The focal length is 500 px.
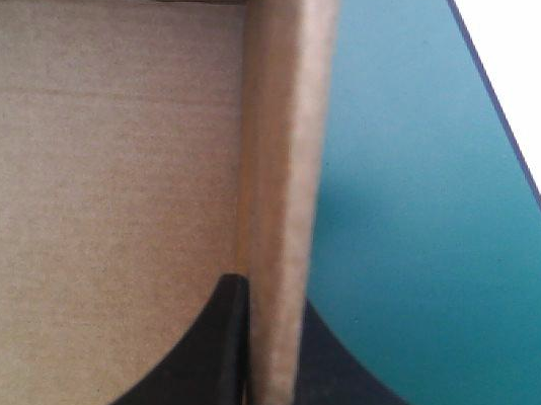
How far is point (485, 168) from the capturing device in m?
0.178

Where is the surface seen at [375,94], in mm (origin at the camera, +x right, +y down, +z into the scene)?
(36, -37, 171)

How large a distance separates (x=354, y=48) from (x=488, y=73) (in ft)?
0.153

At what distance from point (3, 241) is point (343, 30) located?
0.132 metres

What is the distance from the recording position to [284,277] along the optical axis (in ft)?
0.246

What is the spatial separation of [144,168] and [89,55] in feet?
0.126

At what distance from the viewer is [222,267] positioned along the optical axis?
16.7 centimetres

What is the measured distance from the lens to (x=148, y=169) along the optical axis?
0.521ft

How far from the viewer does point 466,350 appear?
0.192 m

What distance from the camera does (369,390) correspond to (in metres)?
0.075

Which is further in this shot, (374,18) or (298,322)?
(374,18)

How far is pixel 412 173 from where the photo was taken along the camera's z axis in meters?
0.177

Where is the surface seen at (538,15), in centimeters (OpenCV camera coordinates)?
(8.9, -6.2, 16.8)

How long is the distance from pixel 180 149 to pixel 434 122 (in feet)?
0.285

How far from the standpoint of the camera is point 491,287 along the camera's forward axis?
0.187 m

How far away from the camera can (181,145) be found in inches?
6.20

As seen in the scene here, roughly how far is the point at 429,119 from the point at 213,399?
0.132 m

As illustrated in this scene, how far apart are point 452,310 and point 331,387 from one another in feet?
0.418

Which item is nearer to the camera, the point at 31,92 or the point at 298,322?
the point at 298,322

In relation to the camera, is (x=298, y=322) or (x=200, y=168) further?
(x=200, y=168)

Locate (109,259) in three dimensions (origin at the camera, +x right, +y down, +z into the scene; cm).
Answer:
(-5.3, 1.9, 16.5)
